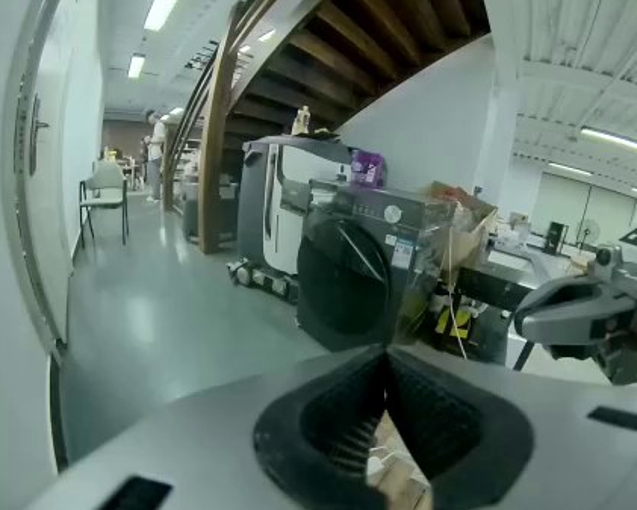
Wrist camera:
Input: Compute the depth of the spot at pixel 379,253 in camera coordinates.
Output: Approx. 83.8 centimeters.
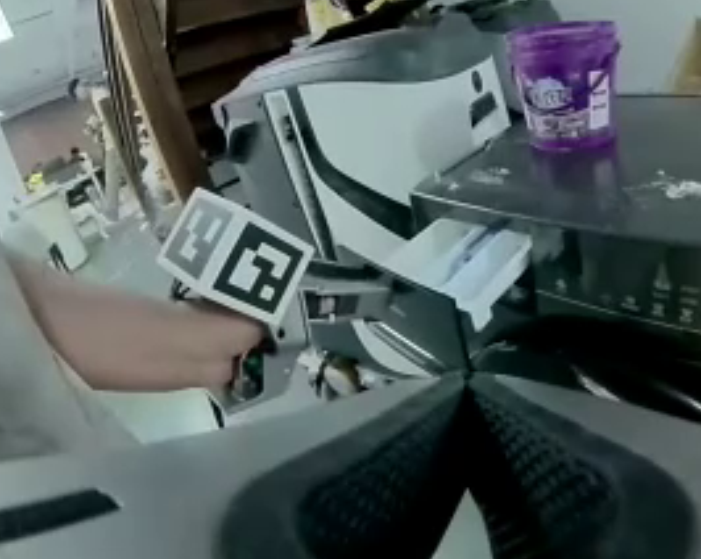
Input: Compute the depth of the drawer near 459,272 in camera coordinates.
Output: Approx. 45.2 centimeters.
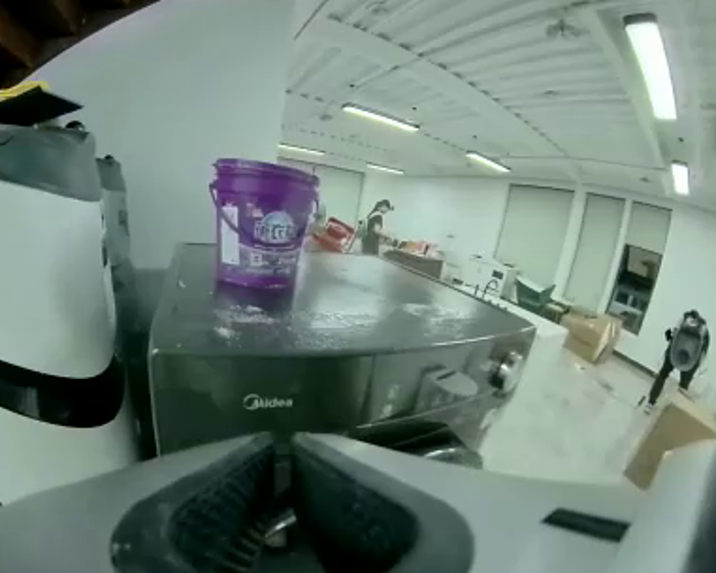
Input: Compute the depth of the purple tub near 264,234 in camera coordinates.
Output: Approx. 37.8 centimeters.
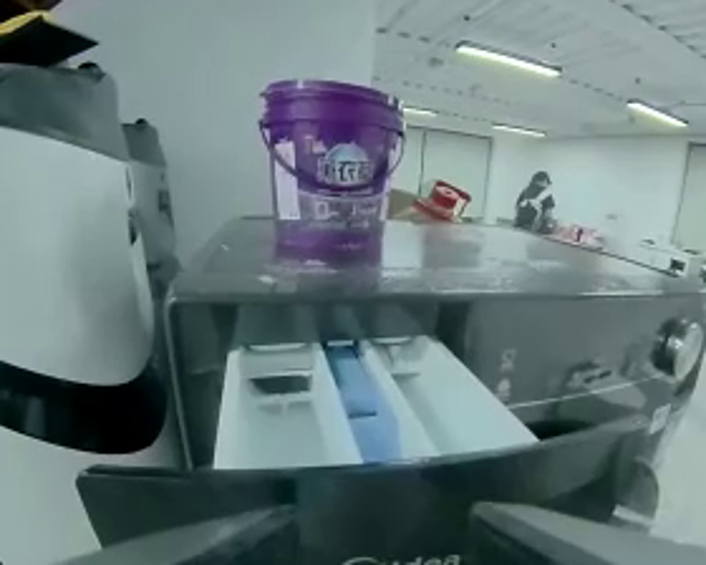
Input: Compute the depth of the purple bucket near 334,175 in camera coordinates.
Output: Approx. 40.9 centimeters.
